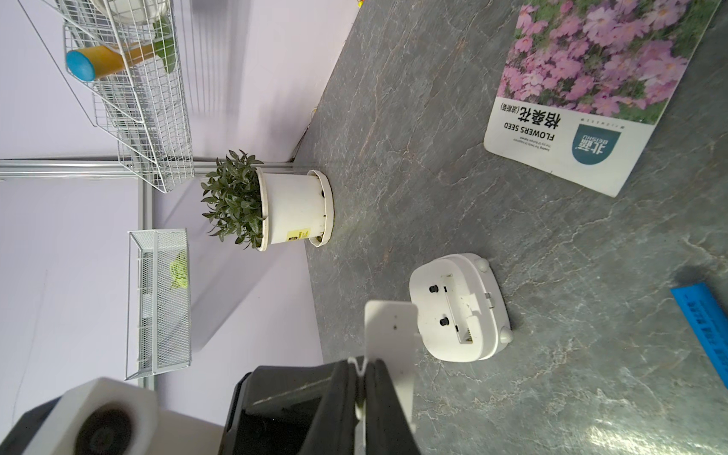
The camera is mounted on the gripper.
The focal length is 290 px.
The camera depth at the white alarm at (460, 306) is 26.5 centimeters.
The flower seed packet at (601, 69) lies at a distance from the surface at (55, 237) of about 97.3 centimeters.
From where the picture was taken, the flower seed packet at (601, 69) is about 18.3 centimeters away.
As far as I can tell, the thin white cover plate at (389, 334) is 10.0 centimeters from the camera.
In the depth comparison of the surface at (55, 237) and the surface at (234, 6), the closer one is the surface at (234, 6).
